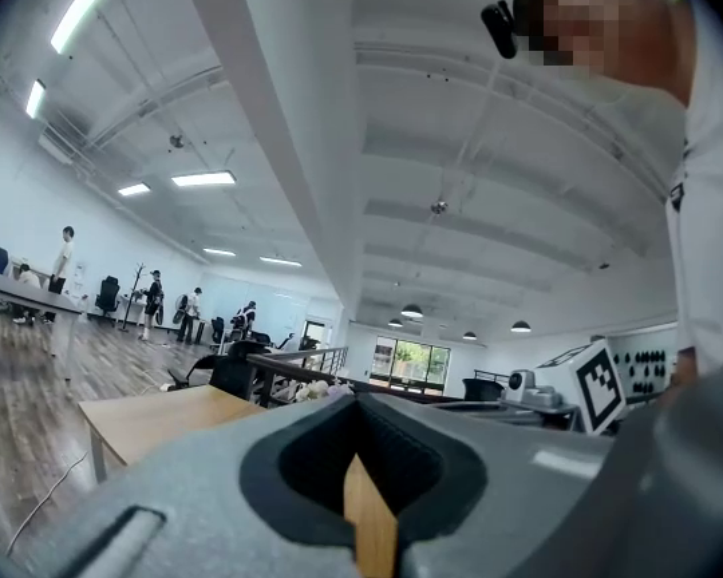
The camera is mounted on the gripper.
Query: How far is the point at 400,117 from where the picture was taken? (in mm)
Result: 1981mm
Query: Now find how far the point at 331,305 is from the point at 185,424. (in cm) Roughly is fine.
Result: 517cm
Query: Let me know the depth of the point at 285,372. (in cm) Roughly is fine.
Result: 113cm
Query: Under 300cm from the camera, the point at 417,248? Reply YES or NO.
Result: NO
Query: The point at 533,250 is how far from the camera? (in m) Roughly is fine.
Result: 3.58m
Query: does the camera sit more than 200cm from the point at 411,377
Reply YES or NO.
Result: YES
